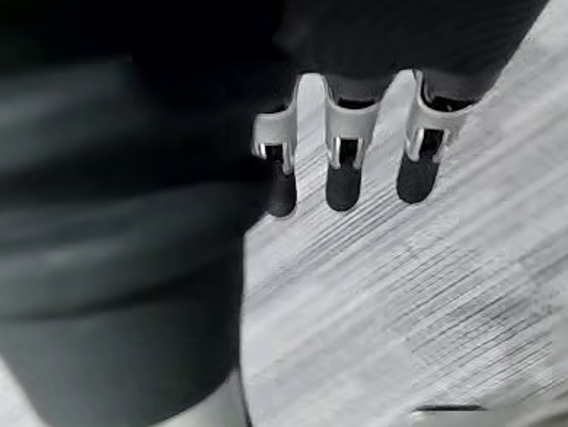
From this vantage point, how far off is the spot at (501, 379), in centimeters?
roughly 47 cm
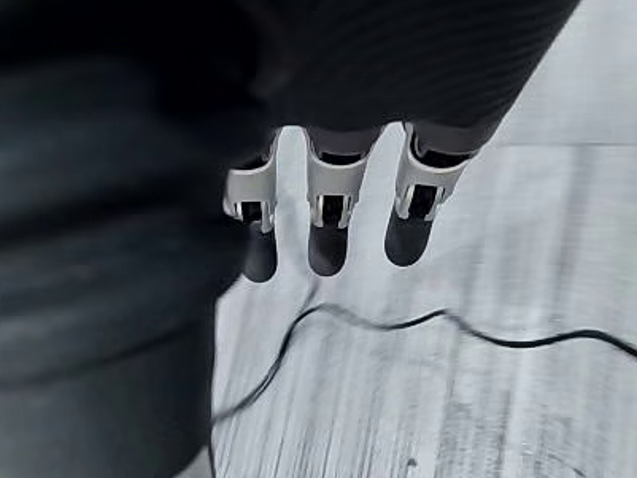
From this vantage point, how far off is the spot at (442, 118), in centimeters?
roughly 9 cm
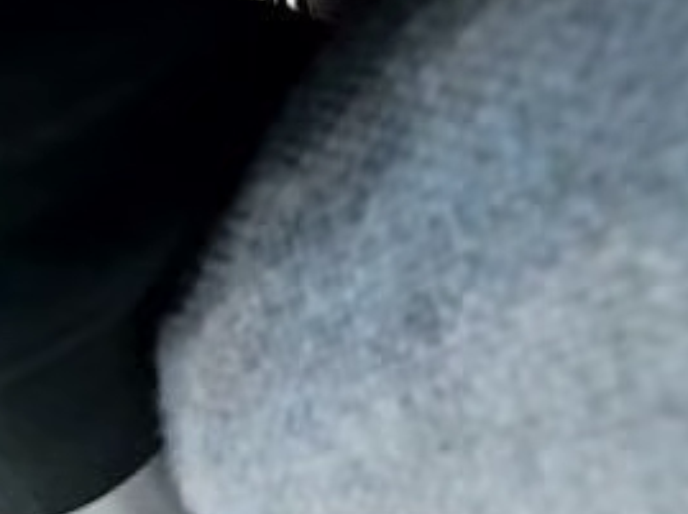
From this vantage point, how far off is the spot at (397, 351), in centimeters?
roughly 7 cm
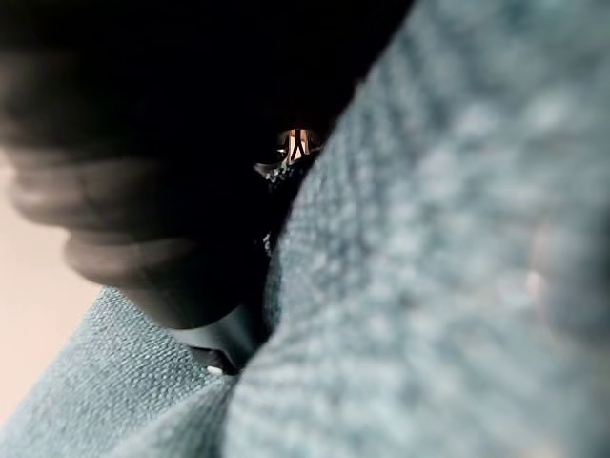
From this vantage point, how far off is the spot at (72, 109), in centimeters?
roughly 4 cm
